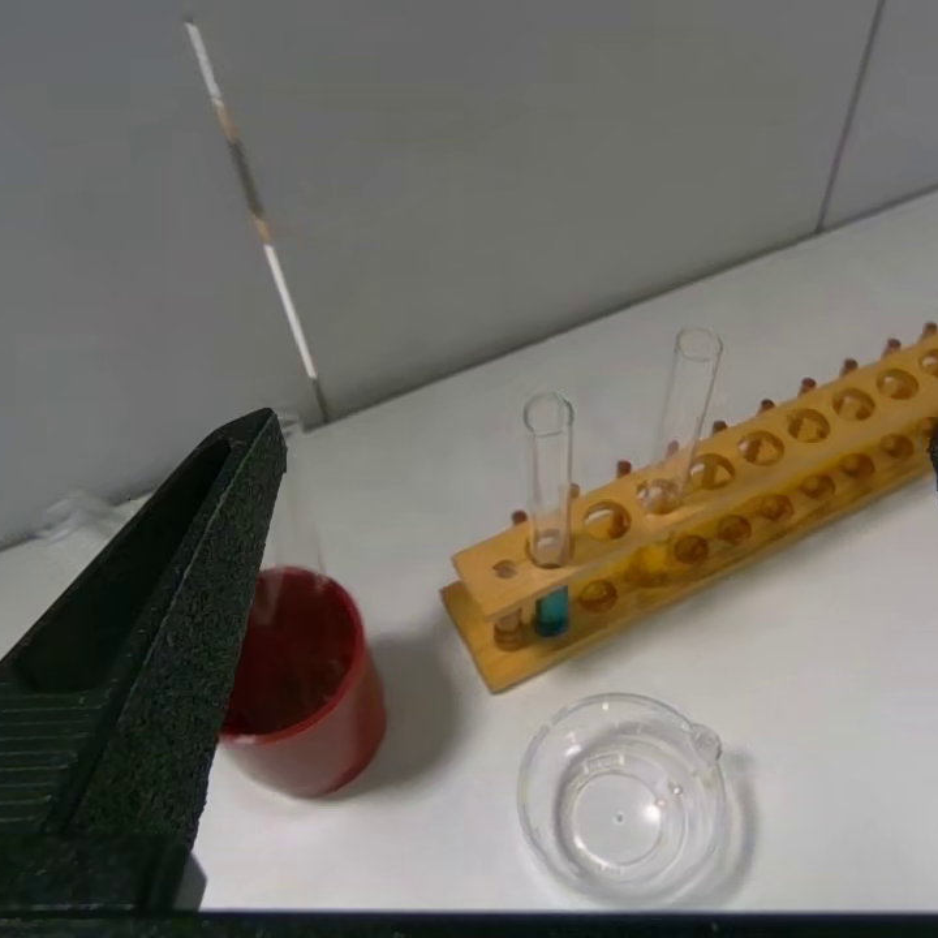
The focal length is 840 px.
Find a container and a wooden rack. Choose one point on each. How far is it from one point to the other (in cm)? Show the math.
Container: pixel (620, 814), depth ≈ 39.5 cm
Wooden rack: pixel (885, 390), depth ≈ 45.4 cm
Gap across the image ≈ 25.3 cm
Depth gap = 45.4 - 39.5 = 5.9 cm
Distance = √(gap across the image² + depth gap²) = √(25.3² + 5.9²) = 26.0 cm
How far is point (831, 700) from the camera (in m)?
0.427
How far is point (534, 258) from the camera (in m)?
0.552
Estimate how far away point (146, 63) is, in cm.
36.5
